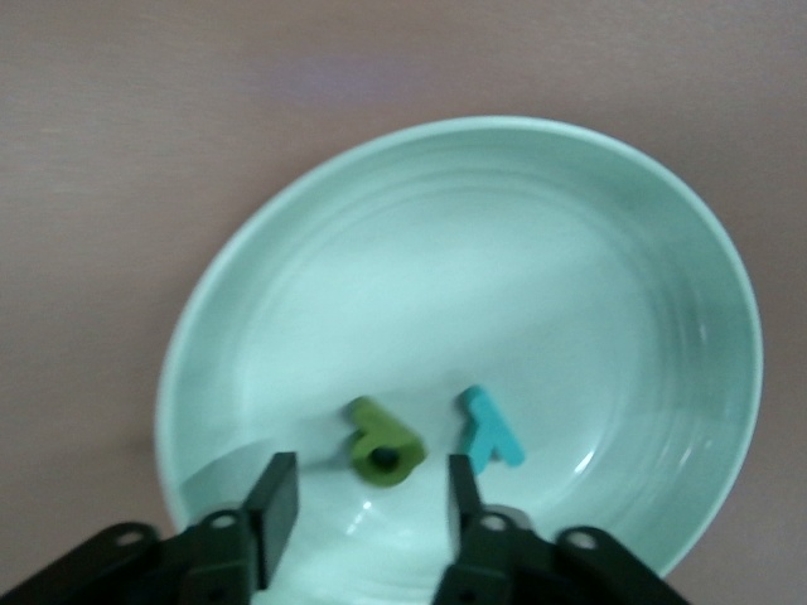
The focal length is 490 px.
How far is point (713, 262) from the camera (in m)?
0.155
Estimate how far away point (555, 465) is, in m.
0.190
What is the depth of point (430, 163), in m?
0.142
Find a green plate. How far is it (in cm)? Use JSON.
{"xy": [505, 252], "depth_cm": 16.3}
